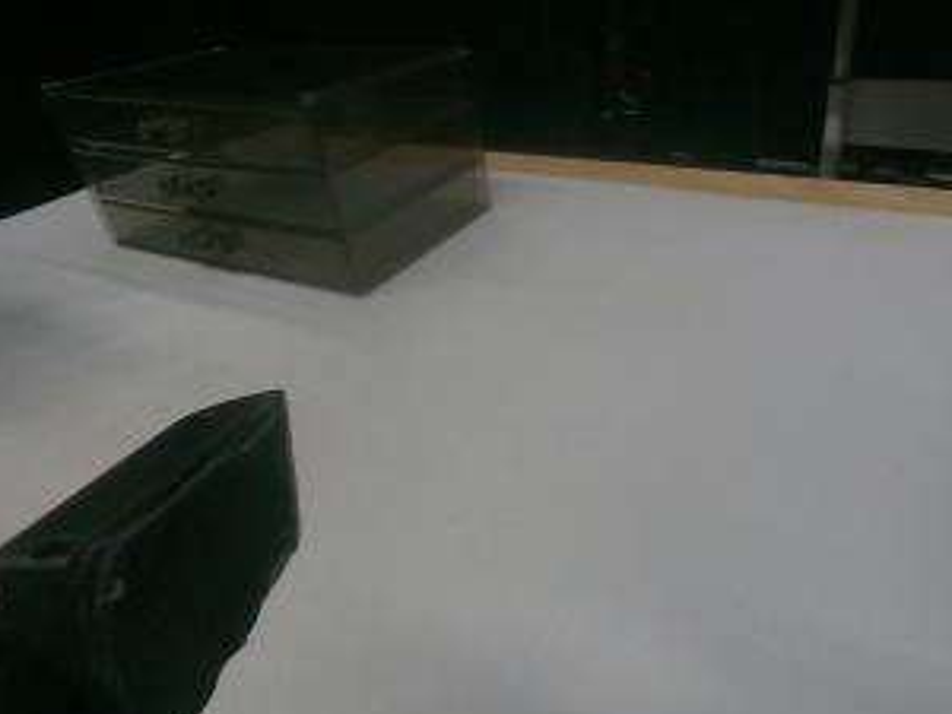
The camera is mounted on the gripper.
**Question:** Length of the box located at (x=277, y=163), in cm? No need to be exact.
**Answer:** 26 cm

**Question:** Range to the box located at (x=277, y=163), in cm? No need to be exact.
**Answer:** 35 cm

